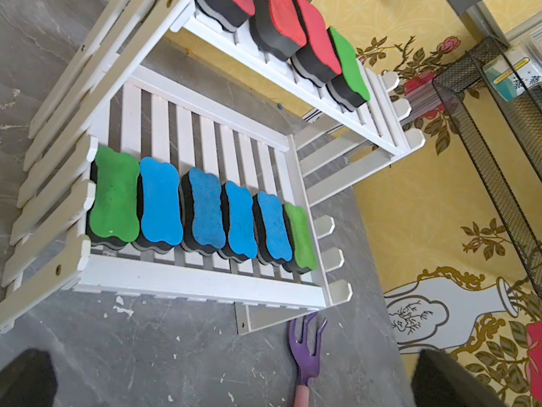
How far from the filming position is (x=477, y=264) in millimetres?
836

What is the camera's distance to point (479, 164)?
0.764 m

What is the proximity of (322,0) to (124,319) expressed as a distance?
59.1 cm

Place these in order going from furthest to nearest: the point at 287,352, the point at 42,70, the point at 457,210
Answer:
the point at 457,210
the point at 287,352
the point at 42,70

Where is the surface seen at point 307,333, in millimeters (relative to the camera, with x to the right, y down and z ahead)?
(50, 179, 621)

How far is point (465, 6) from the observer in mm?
546

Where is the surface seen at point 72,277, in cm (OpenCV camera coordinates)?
(-12.2, 4.2, 23.0)

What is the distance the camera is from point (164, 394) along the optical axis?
0.416m

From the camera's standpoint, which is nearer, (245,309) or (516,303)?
(245,309)

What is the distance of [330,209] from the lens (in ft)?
2.746

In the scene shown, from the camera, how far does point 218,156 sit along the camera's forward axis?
42.8cm

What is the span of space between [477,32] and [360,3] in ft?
0.888

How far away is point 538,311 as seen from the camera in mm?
760

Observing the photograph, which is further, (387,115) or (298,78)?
(387,115)

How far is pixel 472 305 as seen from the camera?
827 millimetres

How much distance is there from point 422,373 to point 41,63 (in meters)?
0.510

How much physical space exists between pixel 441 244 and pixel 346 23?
1.574 ft

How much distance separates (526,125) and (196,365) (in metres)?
0.693

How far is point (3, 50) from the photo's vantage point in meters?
0.403

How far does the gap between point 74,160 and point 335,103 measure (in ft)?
0.696

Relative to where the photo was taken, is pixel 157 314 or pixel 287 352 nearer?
pixel 157 314

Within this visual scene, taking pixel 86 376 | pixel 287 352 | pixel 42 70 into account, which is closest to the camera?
pixel 86 376

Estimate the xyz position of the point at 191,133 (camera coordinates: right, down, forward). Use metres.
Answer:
(-0.087, -0.071, 0.398)
